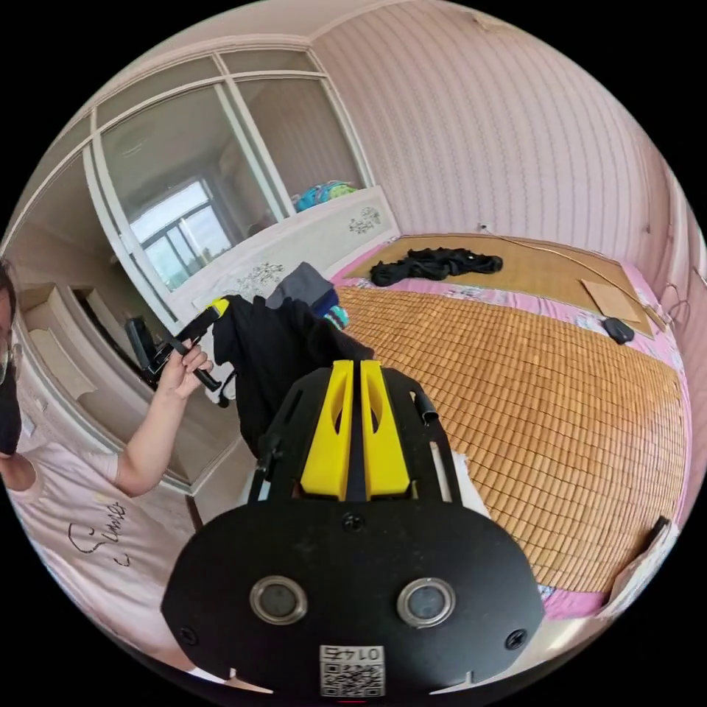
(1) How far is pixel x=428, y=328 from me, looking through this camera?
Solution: 0.763 m
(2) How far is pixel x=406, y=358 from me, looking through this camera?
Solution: 0.708 m
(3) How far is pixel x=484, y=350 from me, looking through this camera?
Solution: 0.604 m
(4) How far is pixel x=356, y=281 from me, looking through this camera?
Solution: 1.239 m
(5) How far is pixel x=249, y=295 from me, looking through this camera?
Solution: 0.946 m
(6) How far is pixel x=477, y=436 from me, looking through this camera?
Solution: 0.448 m
